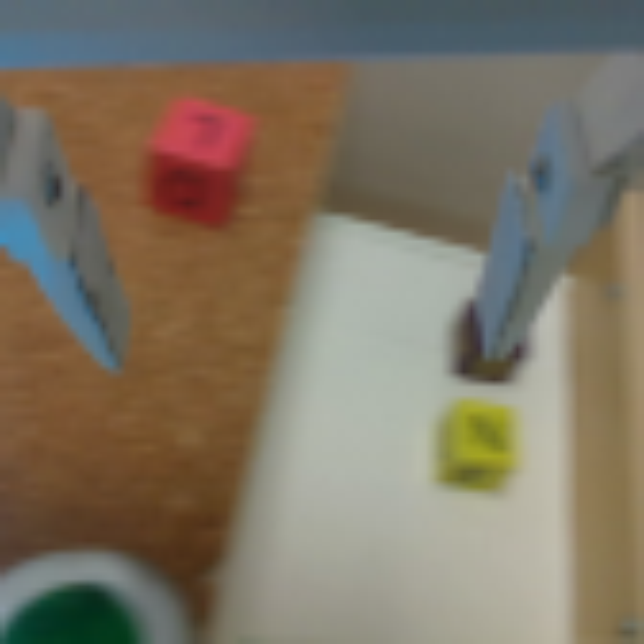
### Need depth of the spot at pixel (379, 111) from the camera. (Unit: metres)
0.554m

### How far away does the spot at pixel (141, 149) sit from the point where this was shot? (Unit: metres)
0.374m

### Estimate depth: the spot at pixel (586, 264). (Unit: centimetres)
51.4cm

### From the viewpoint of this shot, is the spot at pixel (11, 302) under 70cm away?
yes

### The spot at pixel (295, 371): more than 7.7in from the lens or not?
yes

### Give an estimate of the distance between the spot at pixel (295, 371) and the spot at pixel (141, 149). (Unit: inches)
6.0in

